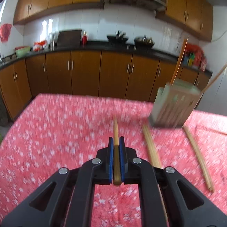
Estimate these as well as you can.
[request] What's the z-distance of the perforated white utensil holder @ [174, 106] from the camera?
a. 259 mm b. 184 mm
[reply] a
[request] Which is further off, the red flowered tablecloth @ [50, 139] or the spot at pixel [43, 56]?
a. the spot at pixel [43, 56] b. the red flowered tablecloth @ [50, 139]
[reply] a
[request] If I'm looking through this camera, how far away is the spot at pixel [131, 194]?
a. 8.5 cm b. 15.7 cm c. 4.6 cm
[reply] b
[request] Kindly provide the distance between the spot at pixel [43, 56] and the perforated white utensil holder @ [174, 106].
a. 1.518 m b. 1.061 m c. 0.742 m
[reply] a
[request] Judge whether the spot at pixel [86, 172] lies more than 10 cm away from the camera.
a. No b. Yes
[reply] a
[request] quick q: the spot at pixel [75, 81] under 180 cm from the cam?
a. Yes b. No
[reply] a
